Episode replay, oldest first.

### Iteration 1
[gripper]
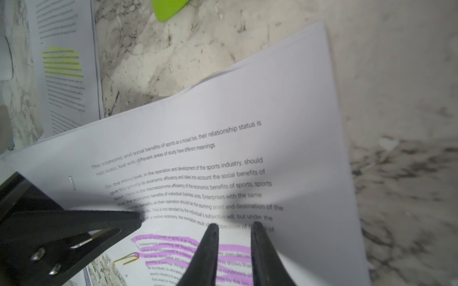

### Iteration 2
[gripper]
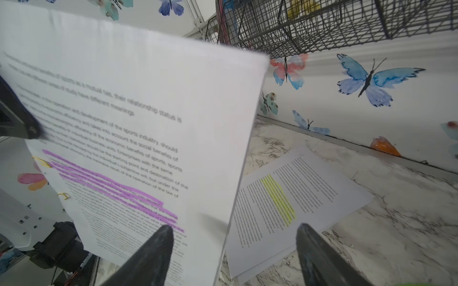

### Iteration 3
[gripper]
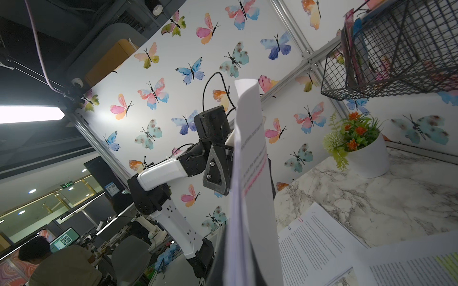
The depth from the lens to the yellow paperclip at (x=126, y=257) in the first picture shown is one hundred eighty-four millimetres.
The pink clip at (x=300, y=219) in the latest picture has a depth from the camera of five hundred fifty-nine millimetres.
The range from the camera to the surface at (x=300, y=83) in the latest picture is seven hundred forty-eight millimetres.
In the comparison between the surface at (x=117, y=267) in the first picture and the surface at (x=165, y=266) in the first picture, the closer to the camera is the surface at (x=165, y=266) in the first picture.
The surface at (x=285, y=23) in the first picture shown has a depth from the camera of seventy-four millimetres.
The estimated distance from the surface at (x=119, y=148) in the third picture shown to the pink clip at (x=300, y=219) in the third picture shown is eight hundred eighty-seven millimetres.
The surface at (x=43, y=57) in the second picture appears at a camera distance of eighty-eight millimetres.
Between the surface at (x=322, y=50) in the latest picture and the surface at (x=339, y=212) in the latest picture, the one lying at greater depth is the surface at (x=322, y=50) in the latest picture.
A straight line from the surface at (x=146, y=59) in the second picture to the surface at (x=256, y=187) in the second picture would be four hundred three millimetres long.
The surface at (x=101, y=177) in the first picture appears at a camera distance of one hundred forty-nine millimetres.
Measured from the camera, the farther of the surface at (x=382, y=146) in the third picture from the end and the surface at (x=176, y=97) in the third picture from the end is the surface at (x=176, y=97) in the third picture from the end.
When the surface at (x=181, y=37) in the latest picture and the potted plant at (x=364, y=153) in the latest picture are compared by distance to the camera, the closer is the potted plant at (x=364, y=153) in the latest picture.
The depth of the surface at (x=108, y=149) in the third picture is eight hundred twenty-one millimetres.
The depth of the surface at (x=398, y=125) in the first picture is sixty millimetres.
